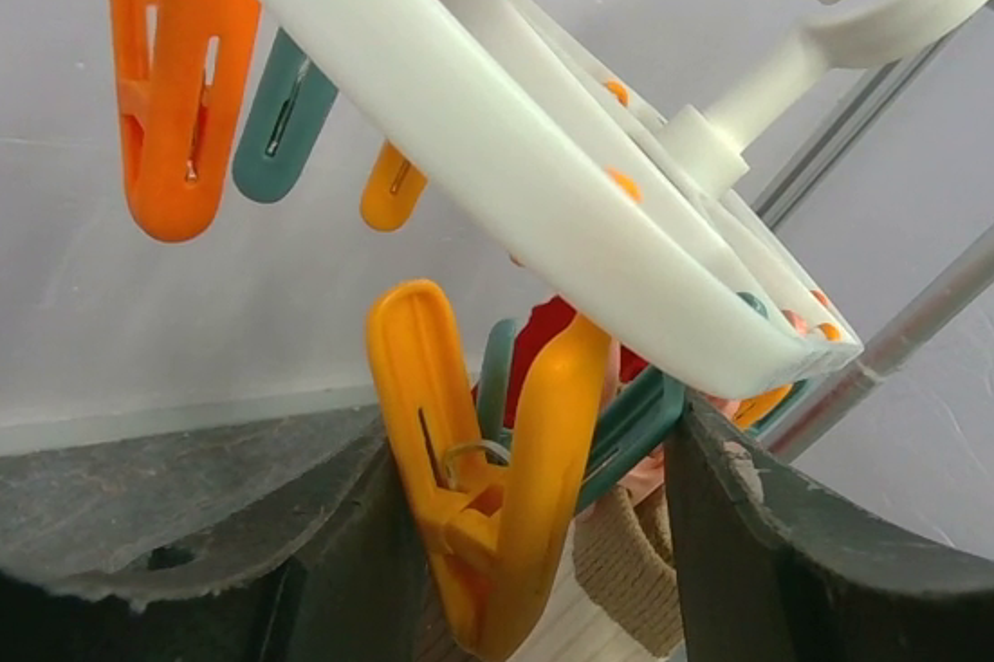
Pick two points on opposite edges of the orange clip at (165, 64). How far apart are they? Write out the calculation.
Physical size ≈ 2.1 cm
Edges: (116, 67), (249, 59)
Size in pixels = √((249 − 116)² + (67 − 59)²) = 133 px
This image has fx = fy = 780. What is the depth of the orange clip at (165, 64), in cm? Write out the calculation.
Depth = focal length × physical size / size in pixels = 780 × 2.1 / 133 = 12.3 cm
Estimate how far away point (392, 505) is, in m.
0.106
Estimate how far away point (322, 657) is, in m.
0.074
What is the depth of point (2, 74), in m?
0.365
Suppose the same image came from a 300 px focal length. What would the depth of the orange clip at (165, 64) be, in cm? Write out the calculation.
Depth = focal length × physical size / size in pixels = 300 × 2.1 / 133 = 4.7 cm
